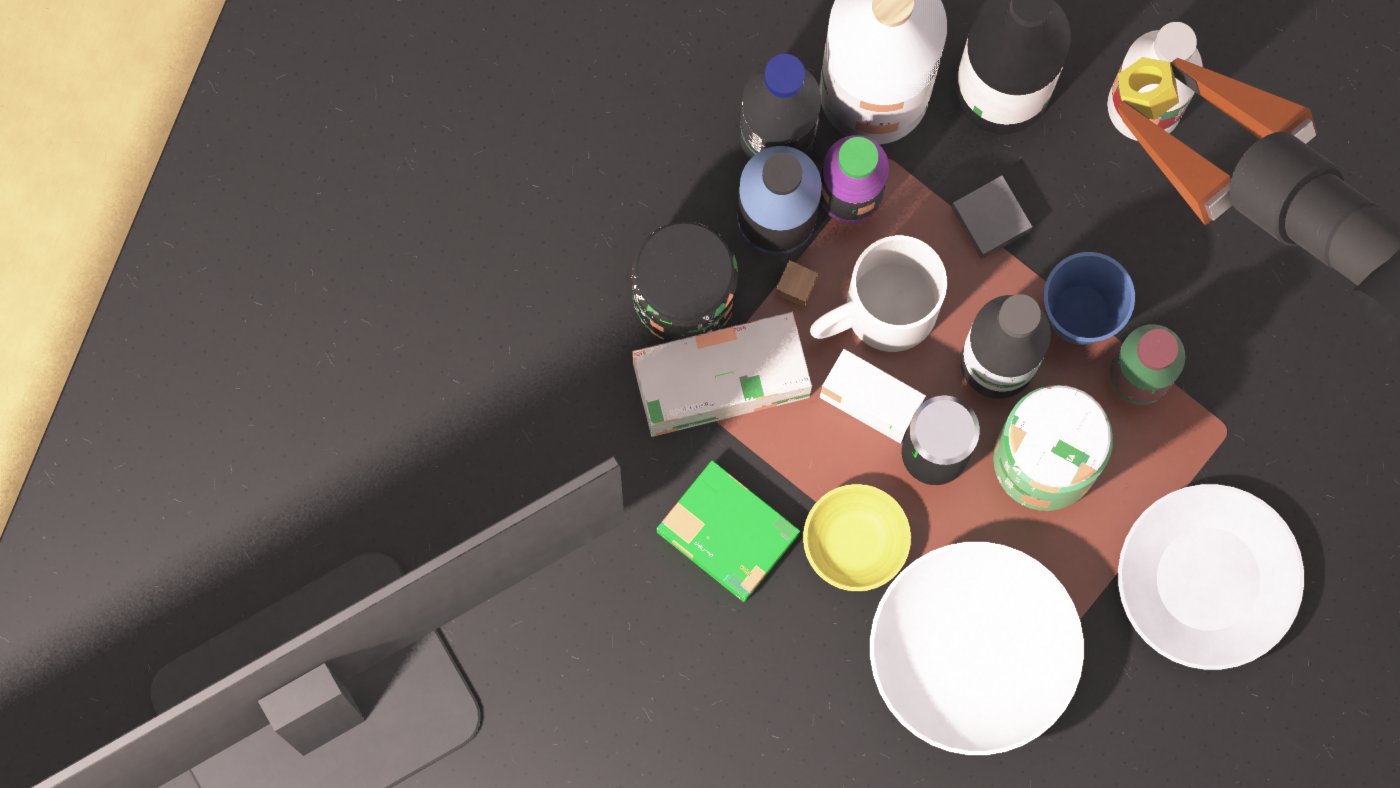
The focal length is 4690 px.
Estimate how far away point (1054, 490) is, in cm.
355.4
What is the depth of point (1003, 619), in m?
3.660
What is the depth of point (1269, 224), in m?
3.259
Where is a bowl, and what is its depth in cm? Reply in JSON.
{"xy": [857, 537], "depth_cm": 366.9}
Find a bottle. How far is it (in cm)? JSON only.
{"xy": [853, 179], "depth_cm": 358.3}
